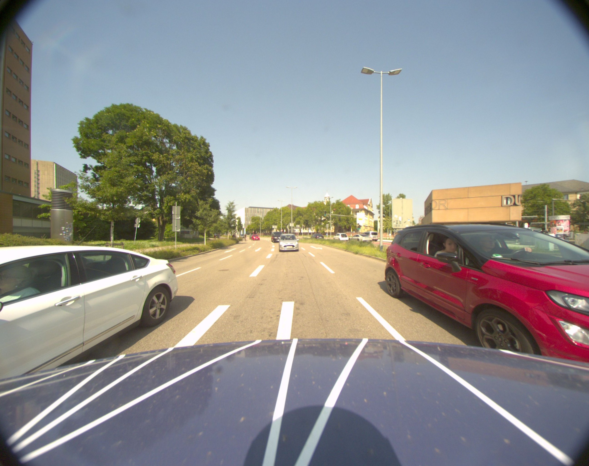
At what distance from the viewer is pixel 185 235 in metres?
44.1

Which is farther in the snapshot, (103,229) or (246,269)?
(103,229)

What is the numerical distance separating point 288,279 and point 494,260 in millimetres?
5534

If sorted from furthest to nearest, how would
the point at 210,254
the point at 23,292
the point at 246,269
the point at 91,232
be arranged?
the point at 91,232
the point at 210,254
the point at 246,269
the point at 23,292

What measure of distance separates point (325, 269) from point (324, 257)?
189 inches

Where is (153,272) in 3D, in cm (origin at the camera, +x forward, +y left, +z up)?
(383, 263, -68)

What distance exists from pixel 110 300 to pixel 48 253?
575 inches

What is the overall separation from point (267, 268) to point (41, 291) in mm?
7999

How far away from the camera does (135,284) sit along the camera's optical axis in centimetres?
325

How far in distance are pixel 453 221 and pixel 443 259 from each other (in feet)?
103

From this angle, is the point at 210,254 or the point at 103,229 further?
the point at 103,229

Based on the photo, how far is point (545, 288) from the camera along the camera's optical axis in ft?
6.95

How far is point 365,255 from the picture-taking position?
13.0m

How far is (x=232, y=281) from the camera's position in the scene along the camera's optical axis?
7.59m

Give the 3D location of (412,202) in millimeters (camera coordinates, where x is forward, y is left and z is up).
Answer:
(11344, -6381, 1802)

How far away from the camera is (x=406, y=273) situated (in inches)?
157

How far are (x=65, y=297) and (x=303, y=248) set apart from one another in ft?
67.6

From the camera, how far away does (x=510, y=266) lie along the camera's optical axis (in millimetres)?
3274

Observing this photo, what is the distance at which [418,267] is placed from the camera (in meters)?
3.69

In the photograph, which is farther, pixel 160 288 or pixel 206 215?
pixel 206 215

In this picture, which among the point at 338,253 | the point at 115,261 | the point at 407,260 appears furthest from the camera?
the point at 338,253

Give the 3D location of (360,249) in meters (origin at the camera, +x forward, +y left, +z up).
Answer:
(13.98, -4.39, -0.99)

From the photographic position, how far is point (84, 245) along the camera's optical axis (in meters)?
13.9
